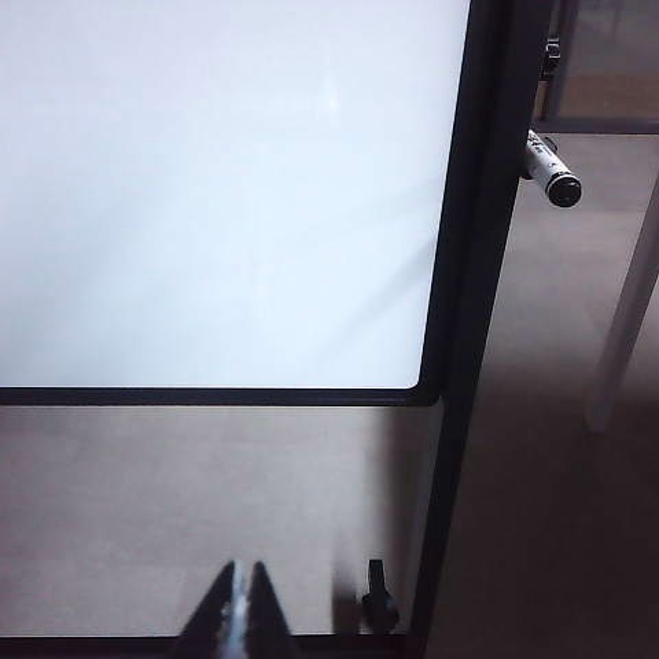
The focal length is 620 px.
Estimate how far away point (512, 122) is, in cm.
32.9
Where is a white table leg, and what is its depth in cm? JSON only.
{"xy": [654, 247], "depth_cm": 116.8}
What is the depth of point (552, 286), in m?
1.917
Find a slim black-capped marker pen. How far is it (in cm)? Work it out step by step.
Location: (551, 173)
Opposite edges: (536, 181), (561, 160)
Apparent size = √((561 − 536)² + (181 − 160)²) = 33 px
True size ≈ 1.7 cm
Distance = focal length × true size / apparent size = 620 × 1.7 / 33 = 31.9 cm
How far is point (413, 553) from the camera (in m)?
0.571
